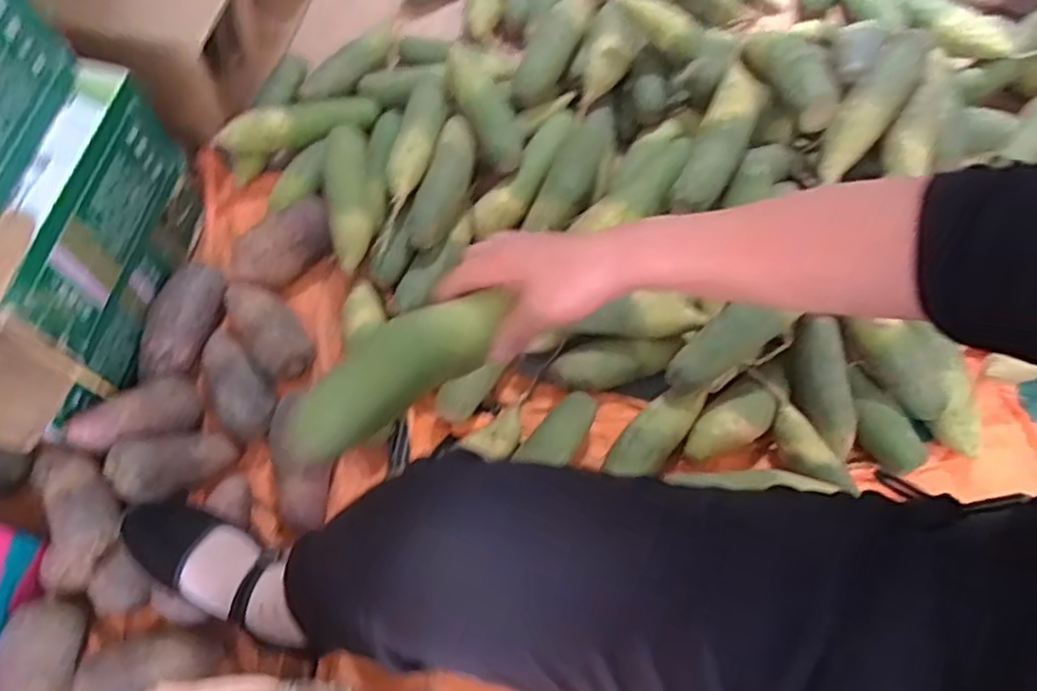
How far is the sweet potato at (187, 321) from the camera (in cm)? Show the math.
Endpoints: (203, 263), (143, 382)
Actual size ~ 16.6 cm
Apparent size = sqrt((203 - 143)**2 + (382 - 263)**2) = 133 px
Focal length ~ 660 px
Distance from the camera = focal length * actual size / apparent size = 660 * 16.6 / 133 = 82.4 cm
